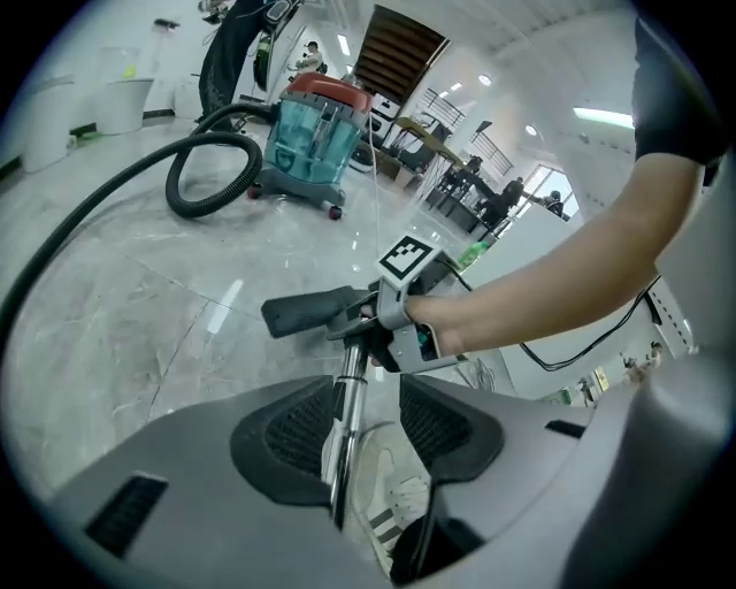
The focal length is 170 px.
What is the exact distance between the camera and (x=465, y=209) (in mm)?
2722

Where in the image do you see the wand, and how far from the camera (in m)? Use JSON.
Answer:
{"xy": [344, 427], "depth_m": 0.190}

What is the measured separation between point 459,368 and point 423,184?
303.7 cm

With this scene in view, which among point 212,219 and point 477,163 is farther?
point 477,163

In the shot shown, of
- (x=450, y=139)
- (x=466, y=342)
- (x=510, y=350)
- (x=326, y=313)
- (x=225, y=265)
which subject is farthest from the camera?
(x=450, y=139)

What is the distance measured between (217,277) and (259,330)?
13.3 centimetres

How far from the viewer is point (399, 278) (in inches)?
7.35

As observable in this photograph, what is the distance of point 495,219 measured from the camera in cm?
271.9

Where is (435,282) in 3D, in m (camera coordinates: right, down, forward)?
(0.091, -0.015, 0.224)

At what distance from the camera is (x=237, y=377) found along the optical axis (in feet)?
0.643

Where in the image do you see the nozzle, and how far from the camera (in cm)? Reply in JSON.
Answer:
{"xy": [305, 310], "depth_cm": 21.8}

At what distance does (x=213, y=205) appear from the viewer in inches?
11.32

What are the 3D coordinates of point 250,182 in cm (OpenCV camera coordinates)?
(-27.5, -26.4, 32.7)

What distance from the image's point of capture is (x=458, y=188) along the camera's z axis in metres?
2.603

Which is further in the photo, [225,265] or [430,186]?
[430,186]

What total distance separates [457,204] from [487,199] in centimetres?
54.7

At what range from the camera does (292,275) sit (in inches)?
14.11

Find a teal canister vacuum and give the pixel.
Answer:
(309, 132)

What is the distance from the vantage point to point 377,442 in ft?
0.740

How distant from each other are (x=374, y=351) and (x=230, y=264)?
0.318 meters
